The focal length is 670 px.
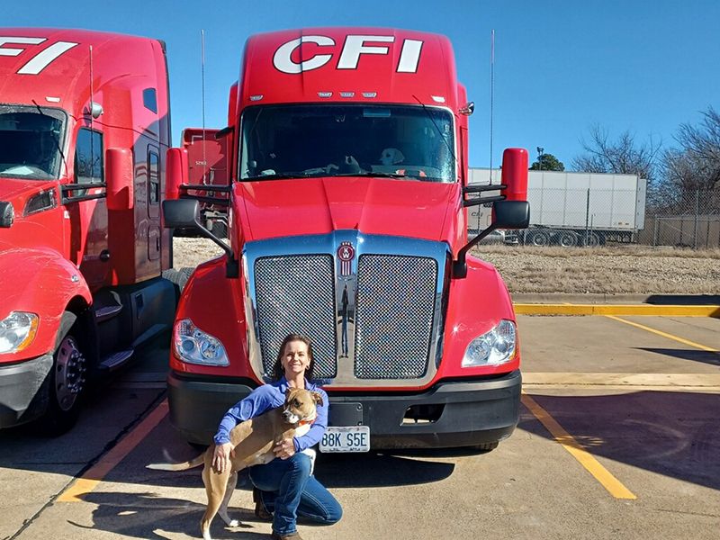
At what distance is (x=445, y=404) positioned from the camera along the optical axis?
13.2 feet

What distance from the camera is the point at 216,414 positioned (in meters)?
3.98

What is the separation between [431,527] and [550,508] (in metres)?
0.81

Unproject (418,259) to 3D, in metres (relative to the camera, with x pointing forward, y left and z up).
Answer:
(4.12, -0.36, 0.06)

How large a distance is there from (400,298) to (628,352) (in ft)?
18.9

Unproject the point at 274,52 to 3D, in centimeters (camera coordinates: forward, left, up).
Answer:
(624, 80, 203)

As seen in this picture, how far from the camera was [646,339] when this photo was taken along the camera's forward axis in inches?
380

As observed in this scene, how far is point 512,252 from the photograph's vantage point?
71.0 ft

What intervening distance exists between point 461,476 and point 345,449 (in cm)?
110

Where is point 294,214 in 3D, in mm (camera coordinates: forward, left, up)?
(4496, 439, 372)

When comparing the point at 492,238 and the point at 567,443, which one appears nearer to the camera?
the point at 567,443

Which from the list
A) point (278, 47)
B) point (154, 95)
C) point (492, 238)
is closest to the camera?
point (278, 47)

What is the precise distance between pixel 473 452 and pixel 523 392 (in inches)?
72.5

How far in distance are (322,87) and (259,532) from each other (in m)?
3.78

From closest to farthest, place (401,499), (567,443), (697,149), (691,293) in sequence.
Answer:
(401,499) < (567,443) < (691,293) < (697,149)

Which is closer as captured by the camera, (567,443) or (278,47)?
(567,443)

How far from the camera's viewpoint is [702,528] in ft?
12.6

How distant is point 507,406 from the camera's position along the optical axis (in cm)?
415

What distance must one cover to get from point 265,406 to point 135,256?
4513mm

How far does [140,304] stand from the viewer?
24.7 ft

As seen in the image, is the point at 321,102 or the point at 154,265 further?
the point at 154,265

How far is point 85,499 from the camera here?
162 inches

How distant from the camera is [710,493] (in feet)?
14.1
